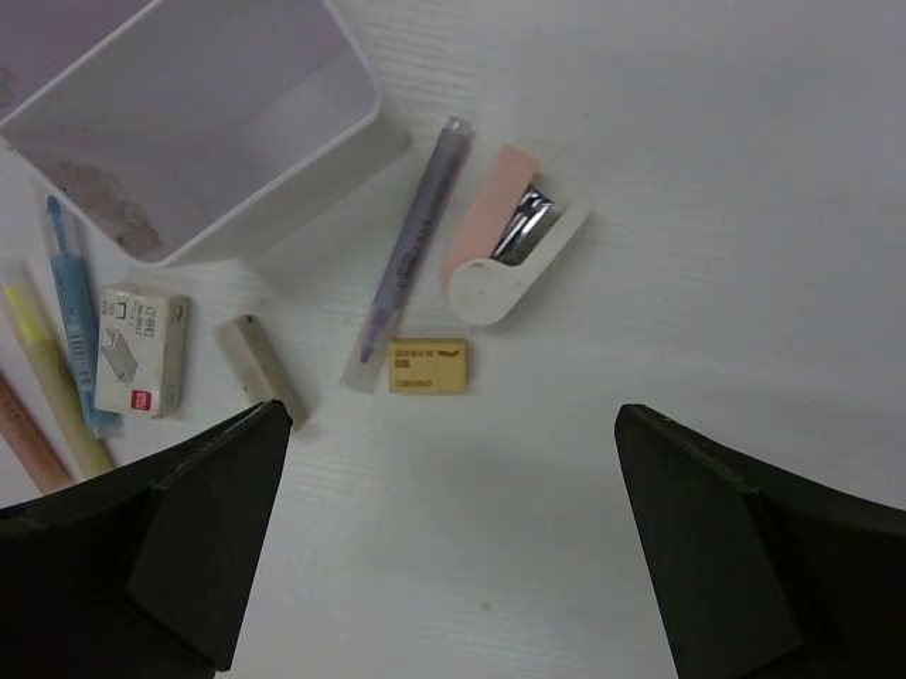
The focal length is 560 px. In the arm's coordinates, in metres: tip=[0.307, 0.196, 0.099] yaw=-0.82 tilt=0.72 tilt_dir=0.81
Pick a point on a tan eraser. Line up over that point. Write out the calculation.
Tan eraser: at (426, 367)
Where the gripper would land: (461, 360)
Gap right in the image ≈ -0.015 m
Gap up in the image ≈ -0.003 m
Image right, in the arm's axes = (cos(yaw), sin(yaw)) = (cos(-0.82), sin(-0.82)) = (0.682, -0.731)
Image up, in the arm's axes = (-sin(yaw), cos(yaw)) = (0.731, 0.682)
Move = gap right × image right + gap up × image up = -0.015 × (0.682, -0.731) + (-0.003) × (0.731, 0.682) = (-0.012, 0.009) m
New position = tip + move = (0.307, 0.196) + (-0.012, 0.009) = (0.295, 0.205) m
Distance to move = √((-0.012)² + 0.009²) = 0.015 m
Lined up before the move (within 0.02 m)? 0.015 < 0.02, so yes
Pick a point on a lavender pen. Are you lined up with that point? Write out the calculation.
Lavender pen: at (455, 140)
Where the gripper would land: (461, 360)
Gap right in the image ≈ -0.003 m
Gap up in the image ≈ 0.088 m
Image right, in the arm's axes = (cos(yaw), sin(yaw)) = (cos(-0.82), sin(-0.82)) = (0.682, -0.731)
Image up, in the arm's axes = (-sin(yaw), cos(yaw)) = (0.731, 0.682)
Move = gap right × image right + gap up × image up = -0.003 × (0.682, -0.731) + 0.088 × (0.731, 0.682) = (0.062, 0.062) m
New position = tip + move = (0.307, 0.196) + (0.062, 0.062) = (0.369, 0.258) m
Distance to move = √(0.062² + 0.062²) = 0.088 m
Lined up (within 0.02 m)? 0.088 ≥ 0.02, so no
